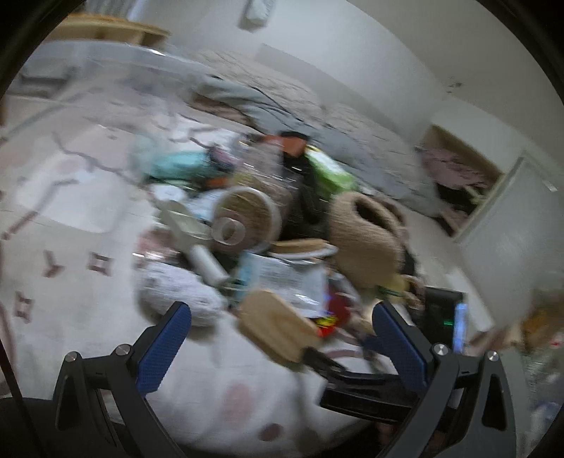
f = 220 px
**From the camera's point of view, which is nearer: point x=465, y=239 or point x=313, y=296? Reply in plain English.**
Point x=313, y=296, by the look of it.

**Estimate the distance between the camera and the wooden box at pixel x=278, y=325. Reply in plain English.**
About 7.5 inches from the camera.

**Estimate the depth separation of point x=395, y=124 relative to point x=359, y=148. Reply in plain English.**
Point x=395, y=124 is 13.4 inches farther back.

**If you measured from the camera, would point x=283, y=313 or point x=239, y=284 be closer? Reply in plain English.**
Should be point x=283, y=313.

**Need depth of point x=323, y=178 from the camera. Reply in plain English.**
I'd say 15.8 inches.

